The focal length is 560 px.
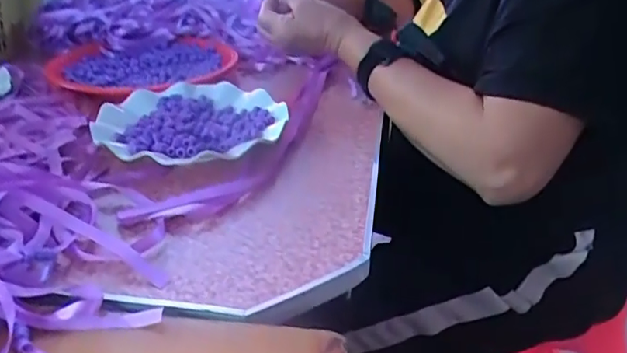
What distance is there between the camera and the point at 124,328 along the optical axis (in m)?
0.327

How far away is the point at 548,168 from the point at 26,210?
1.465 ft

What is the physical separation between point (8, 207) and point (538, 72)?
0.474m

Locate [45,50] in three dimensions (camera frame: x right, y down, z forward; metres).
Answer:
(-0.409, -0.192, 0.858)

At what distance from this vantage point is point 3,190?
0.396m

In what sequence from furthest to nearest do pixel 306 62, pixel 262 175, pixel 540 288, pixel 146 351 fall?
pixel 306 62 > pixel 540 288 > pixel 262 175 > pixel 146 351

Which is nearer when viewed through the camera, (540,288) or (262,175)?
(262,175)

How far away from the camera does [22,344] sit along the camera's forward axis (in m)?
0.308

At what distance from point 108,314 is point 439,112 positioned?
1.255 ft

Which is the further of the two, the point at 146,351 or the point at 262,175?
the point at 262,175

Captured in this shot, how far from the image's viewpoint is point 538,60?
0.536 m

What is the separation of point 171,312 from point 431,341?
0.411 metres

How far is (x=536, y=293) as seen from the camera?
2.126ft

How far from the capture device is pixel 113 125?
55.3 cm

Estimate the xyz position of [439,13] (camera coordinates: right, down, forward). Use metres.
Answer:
(0.172, -0.221, 0.765)

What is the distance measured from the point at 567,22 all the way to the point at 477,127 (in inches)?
6.06

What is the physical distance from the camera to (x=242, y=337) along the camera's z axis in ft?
1.060

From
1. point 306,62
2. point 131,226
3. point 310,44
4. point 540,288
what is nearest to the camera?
point 131,226

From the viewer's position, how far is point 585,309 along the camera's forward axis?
68.1 cm

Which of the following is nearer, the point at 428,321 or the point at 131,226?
the point at 131,226

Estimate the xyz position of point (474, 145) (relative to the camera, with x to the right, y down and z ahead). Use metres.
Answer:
(0.153, -0.030, 0.536)

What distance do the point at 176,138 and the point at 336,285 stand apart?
22.2 cm

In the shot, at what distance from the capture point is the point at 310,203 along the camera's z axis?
0.450 metres
